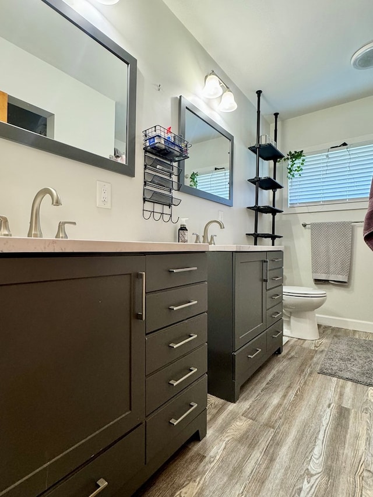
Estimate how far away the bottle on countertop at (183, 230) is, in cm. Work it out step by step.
Edges: (183, 218), (183, 242)
Actual size ≈ 15.8 cm
Size in the image = 242 - 218 = 24 px
Focal length ≈ 260 px
Depth = focal length * actual size / size in the image = 260 * 15.8 / 24 = 171.2 cm
